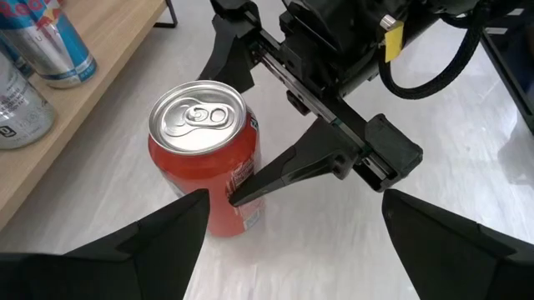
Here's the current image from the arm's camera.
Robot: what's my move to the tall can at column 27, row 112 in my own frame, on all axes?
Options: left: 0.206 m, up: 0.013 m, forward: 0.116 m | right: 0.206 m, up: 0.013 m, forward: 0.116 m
left: 0.206 m, up: 0.013 m, forward: 0.116 m
